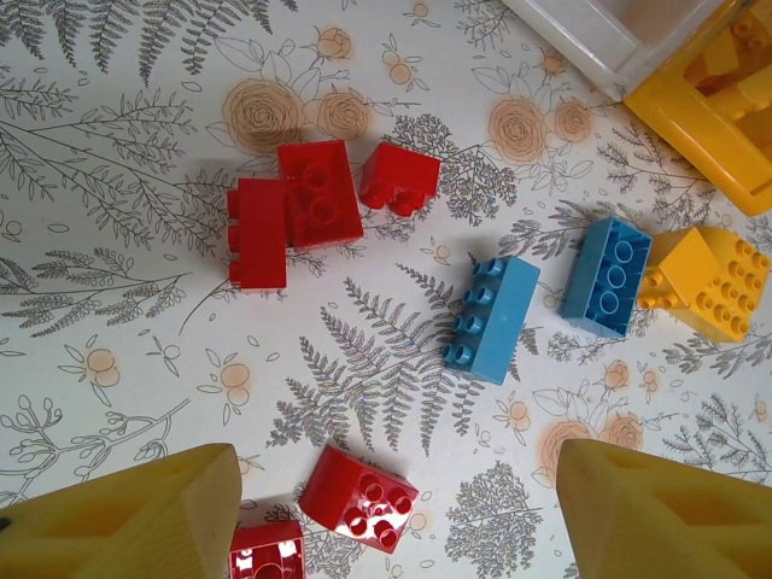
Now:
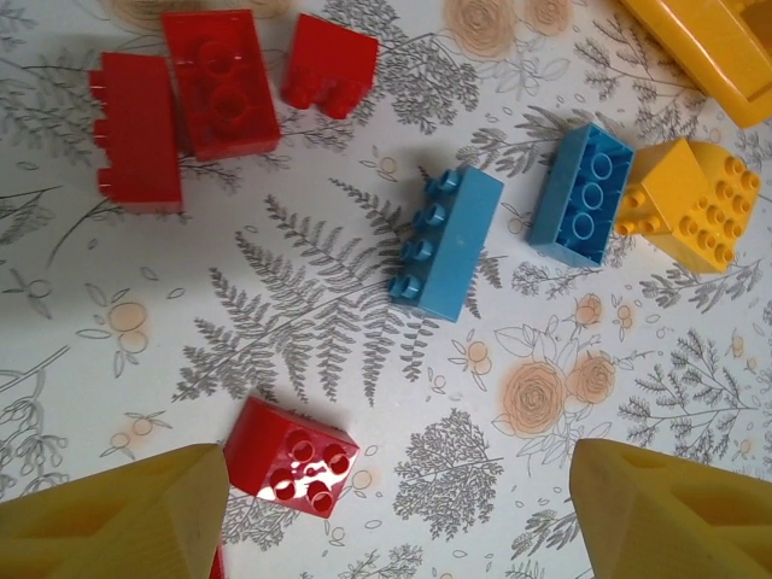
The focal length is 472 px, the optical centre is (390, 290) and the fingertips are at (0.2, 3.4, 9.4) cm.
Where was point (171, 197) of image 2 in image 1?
[280, 283]
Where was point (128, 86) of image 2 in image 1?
[255, 202]
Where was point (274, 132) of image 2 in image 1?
[358, 231]
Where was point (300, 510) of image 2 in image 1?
[369, 546]
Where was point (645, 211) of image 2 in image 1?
[664, 289]
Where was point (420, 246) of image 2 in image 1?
[472, 321]
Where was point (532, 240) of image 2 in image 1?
[565, 314]
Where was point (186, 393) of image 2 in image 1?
[277, 440]
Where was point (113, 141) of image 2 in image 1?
[242, 242]
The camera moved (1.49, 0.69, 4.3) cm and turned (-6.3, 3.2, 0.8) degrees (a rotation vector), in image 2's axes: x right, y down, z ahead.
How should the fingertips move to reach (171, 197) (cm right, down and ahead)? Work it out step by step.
In image 1: (280, 283)
Lens distortion: small
Corrected for the turn = (280, 283) rotated by (6.3, -3.2, -0.8) degrees = (250, 232)
Parallax in x = 250 − 171 = 79 px
Pixels from centre = 250 − 390 = -140 px
Depth = (focal length × move right − pixels from centre × move ahead) / parallax = (472 × 1.49 − (-140) × 4.3) / 79 = (703.28 − (-602)) / 79 = 1305.28 / 79 = 16.5 cm
Right of the camera = (x − centre x) × depth / focal length = (171 − 390) × 16.5 / 472 = -7.7 cm
Down from the camera = (y − centre y) × depth / focal length = (197 − 290) × 16.5 / 472 = -3.3 cm
From the fingertips = (right, down, depth) − fingertips = (-7.7, -3.3, 16.5) − (0.2, 3.4, 9.4) = (-7.9, -6.7, 7.1) cm
If I closed now, would that point be between the fingertips? no
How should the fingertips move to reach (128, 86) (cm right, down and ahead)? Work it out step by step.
In image 1: (255, 202)
Lens distortion: small
Corrected for the turn = (255, 202) rotated by (6.3, -3.2, -0.8) degrees = (220, 147)
Parallax in x = 220 − 128 = 92 px
Pixels from centre = 220 − 390 = -170 px
Depth = (focal length × move right − pixels from centre × move ahead) / parallax = (472 × 1.49 − (-170) × 4.3) / 92 = (703.28 − (-731)) / 92 = 1434.28 / 92 = 15.6 cm
Right of the camera = (x − centre x) × depth / focal length = (128 − 390) × 15.6 / 472 = -8.7 cm
Down from the camera = (y − centre y) × depth / focal length = (86 − 290) × 15.6 / 472 = -6.7 cm
From the fingertips = (right, down, depth) − fingertips = (-8.7, -6.7, 15.6) − (0.2, 3.4, 9.4) = (-8.9, -10.1, 6.2) cm
If I closed now, would that point be between the fingertips? no
